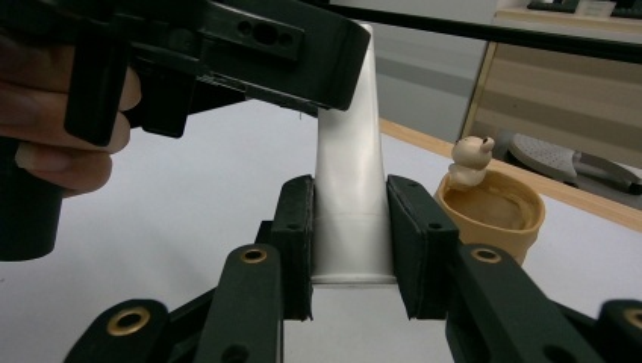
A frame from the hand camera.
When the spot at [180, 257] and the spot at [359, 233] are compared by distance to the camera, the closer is the spot at [359, 233].
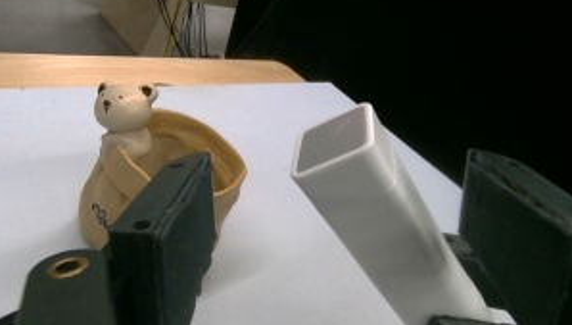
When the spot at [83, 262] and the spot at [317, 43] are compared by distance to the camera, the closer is the spot at [83, 262].
